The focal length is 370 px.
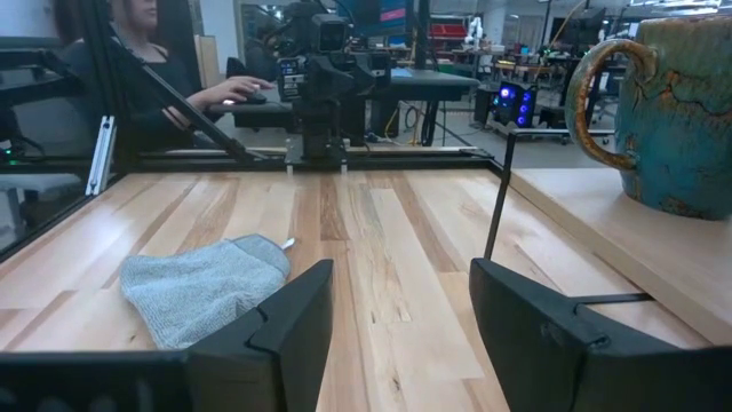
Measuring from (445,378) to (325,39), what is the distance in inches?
19.03

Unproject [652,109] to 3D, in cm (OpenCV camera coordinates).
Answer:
(17.1, -6.0, 22.1)

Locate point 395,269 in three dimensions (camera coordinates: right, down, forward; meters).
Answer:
(0.033, 0.071, 0.439)

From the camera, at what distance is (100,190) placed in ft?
2.029

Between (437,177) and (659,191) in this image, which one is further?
(437,177)

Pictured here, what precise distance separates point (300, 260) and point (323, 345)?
0.371m

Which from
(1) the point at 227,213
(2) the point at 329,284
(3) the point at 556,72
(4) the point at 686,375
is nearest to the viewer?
(4) the point at 686,375

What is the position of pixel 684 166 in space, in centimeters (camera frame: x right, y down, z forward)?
(18.6, -2.5, 21.6)

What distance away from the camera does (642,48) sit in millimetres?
210

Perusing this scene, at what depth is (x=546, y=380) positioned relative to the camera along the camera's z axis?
69 millimetres

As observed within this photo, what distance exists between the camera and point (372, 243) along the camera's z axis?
49.5 cm

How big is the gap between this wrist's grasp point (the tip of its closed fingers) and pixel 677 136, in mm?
206

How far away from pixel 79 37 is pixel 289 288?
2.494 feet

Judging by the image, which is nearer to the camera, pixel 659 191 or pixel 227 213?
pixel 659 191

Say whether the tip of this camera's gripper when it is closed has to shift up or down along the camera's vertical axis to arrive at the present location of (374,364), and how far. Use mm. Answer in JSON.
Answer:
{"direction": "down", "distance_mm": 110}

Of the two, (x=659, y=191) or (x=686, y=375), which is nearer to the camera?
(x=686, y=375)

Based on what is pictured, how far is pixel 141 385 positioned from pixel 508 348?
73 millimetres

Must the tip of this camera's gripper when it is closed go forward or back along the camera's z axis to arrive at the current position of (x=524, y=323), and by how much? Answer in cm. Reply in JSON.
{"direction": "back", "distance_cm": 3.4}

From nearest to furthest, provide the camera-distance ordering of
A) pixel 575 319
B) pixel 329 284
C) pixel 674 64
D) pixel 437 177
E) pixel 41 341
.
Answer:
pixel 575 319
pixel 329 284
pixel 674 64
pixel 41 341
pixel 437 177

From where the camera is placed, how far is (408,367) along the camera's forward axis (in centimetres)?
30.6

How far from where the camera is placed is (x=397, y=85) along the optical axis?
3.733 feet

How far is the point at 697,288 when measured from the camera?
0.168 metres

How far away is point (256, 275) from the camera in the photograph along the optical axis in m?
0.383

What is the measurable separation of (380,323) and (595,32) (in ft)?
15.619

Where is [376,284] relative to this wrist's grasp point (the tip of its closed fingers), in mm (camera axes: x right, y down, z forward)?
(0, 64, 302)

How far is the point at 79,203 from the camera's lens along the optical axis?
0.574 meters

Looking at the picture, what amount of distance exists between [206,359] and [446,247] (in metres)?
0.470
